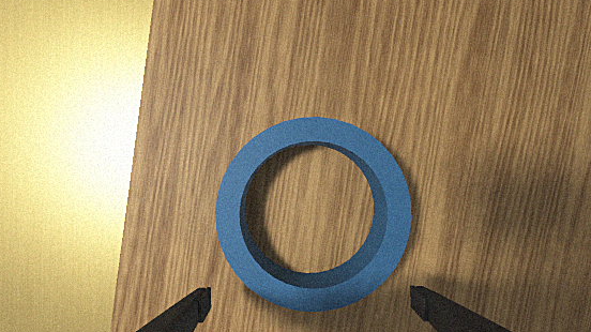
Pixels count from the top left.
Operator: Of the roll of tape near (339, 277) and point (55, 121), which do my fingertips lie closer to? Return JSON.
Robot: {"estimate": "roll of tape"}
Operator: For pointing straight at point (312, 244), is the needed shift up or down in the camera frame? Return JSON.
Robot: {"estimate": "up"}
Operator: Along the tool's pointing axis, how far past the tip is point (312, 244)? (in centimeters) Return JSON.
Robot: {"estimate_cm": 3.4}
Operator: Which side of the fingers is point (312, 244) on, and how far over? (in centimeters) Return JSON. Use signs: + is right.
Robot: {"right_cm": 0.4}
